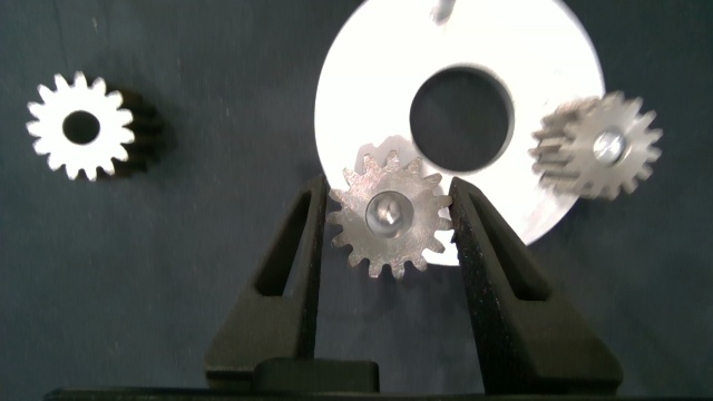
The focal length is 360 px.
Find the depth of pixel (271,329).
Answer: 2.8in.
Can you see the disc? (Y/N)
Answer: Y.
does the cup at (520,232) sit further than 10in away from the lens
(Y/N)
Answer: I can't see the cup here.
